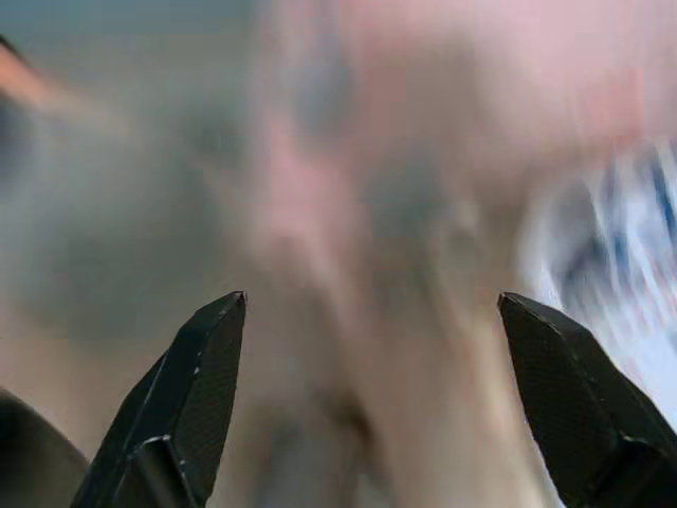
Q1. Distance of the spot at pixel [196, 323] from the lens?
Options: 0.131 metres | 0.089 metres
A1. 0.089 metres

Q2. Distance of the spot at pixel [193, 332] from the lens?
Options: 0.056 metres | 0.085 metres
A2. 0.085 metres

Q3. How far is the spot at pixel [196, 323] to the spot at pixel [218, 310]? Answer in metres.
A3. 0.008 metres

